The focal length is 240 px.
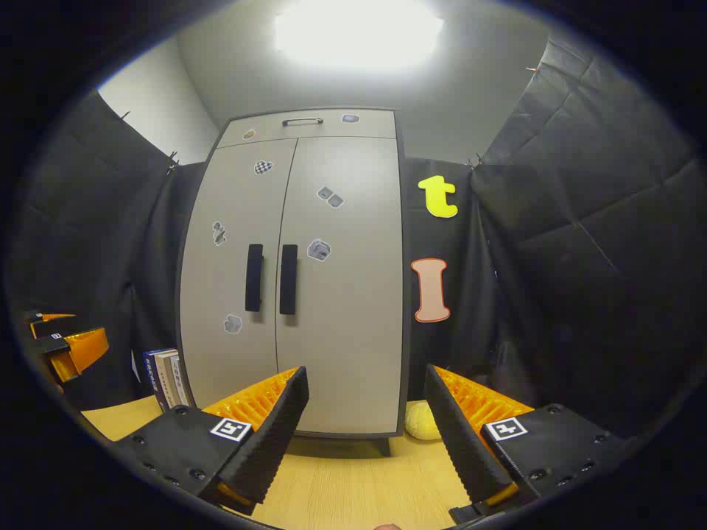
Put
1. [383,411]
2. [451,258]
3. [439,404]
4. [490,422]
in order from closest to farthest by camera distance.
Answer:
1. [490,422]
2. [439,404]
3. [383,411]
4. [451,258]

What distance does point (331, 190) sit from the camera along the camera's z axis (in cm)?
49.0

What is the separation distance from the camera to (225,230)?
1.558 feet

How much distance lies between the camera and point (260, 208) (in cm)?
48.4

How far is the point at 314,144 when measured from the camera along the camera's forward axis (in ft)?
1.707

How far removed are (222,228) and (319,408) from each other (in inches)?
19.46

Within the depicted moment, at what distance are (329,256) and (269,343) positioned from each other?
0.235 m

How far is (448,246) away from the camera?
3.501 ft

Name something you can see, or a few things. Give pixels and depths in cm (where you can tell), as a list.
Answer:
- cabinet (296, 272): 42.9 cm
- table (351, 486)

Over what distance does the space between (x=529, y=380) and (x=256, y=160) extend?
115.7cm

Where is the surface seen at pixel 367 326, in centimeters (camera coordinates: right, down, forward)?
(2.7, 13.3, 43.5)

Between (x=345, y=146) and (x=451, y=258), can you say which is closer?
(x=345, y=146)

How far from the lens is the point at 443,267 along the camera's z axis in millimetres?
1069

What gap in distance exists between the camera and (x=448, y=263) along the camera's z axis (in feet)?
3.481

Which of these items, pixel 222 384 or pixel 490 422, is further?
pixel 222 384

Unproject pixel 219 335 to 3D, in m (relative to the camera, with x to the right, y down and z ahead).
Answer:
(-0.294, 0.170, 0.434)

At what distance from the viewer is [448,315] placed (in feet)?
3.426

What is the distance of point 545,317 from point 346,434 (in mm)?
676
